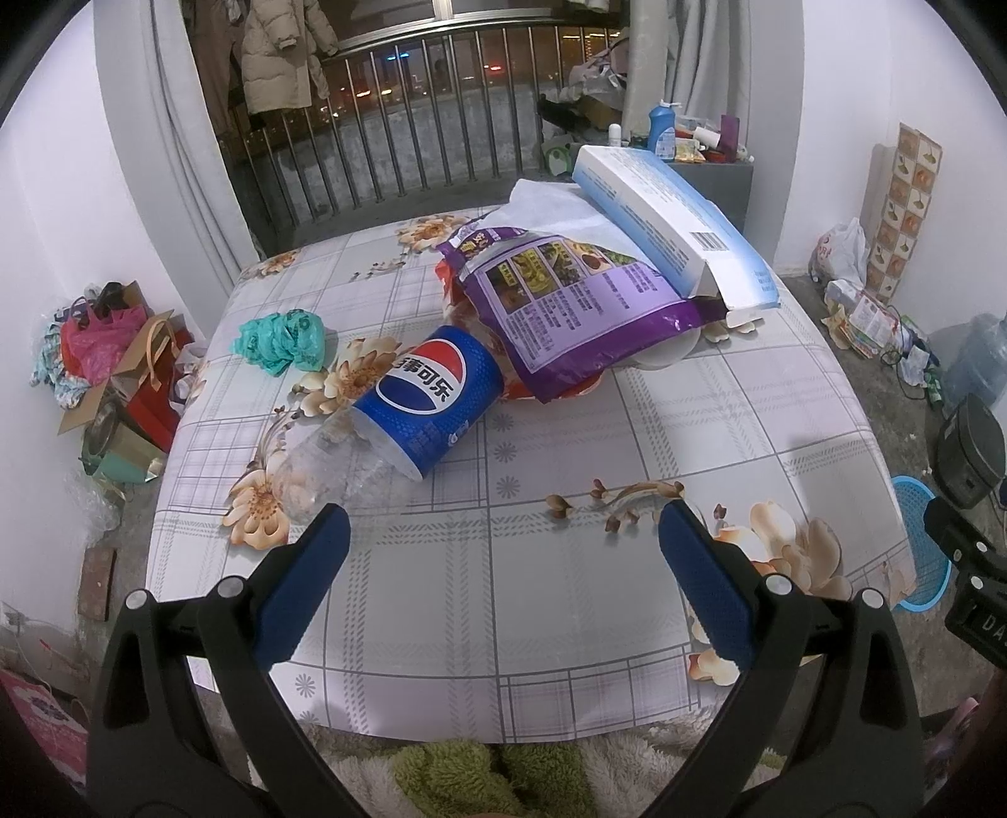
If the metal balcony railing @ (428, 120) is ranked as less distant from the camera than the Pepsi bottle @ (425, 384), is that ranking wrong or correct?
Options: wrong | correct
wrong
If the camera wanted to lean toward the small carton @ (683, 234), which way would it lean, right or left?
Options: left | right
right
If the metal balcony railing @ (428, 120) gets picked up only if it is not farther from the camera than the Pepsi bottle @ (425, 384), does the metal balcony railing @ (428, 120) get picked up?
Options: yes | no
no
